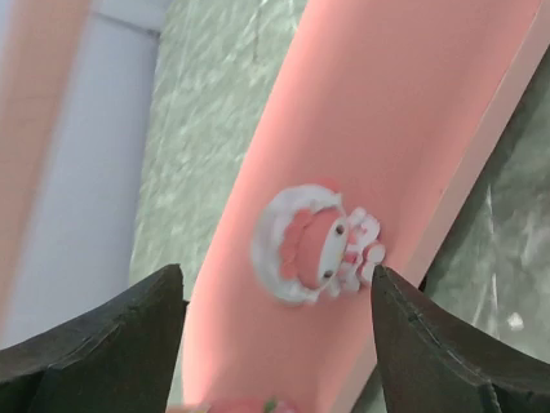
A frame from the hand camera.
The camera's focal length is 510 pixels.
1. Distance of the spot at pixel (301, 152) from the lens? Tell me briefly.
The camera is 31.2 centimetres from the spot at pixel (301, 152).
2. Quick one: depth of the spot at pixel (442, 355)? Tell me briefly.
8.1 centimetres or so.
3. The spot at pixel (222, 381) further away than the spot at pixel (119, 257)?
no
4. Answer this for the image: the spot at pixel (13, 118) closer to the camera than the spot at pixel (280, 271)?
yes
